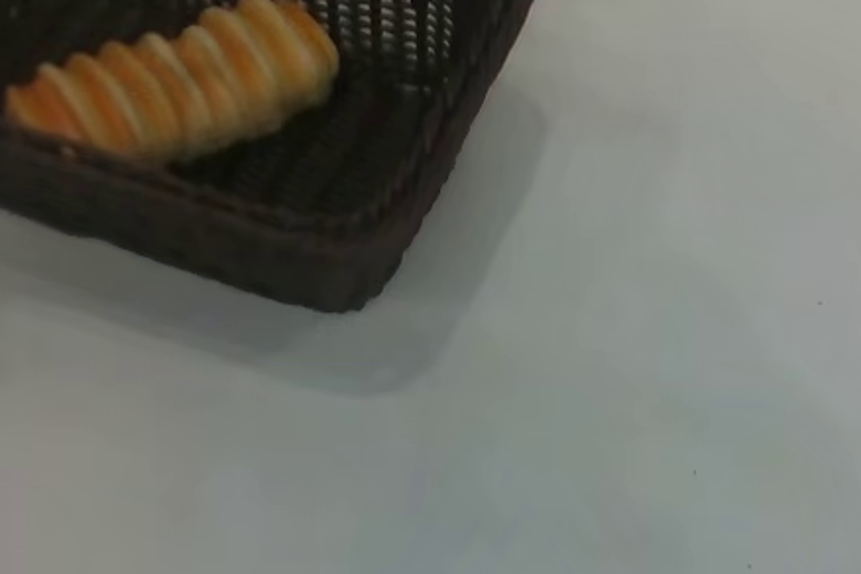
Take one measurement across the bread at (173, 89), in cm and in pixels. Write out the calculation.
Real size ≈ 5.4 cm
Edges: (155, 34), (196, 155)
Apparent size = sqrt((196 - 155)^2 + (155 - 34)^2) = 128 px
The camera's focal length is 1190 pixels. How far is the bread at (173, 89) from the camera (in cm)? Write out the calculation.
Depth = focal length * real size / apparent size = 1190 * 5.4 / 128 = 50.2 cm
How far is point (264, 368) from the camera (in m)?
0.514
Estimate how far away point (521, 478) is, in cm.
48.9
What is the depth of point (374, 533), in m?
0.475
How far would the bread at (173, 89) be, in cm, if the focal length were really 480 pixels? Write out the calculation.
Depth = focal length * real size / apparent size = 480 * 5.4 / 128 = 20.2 cm
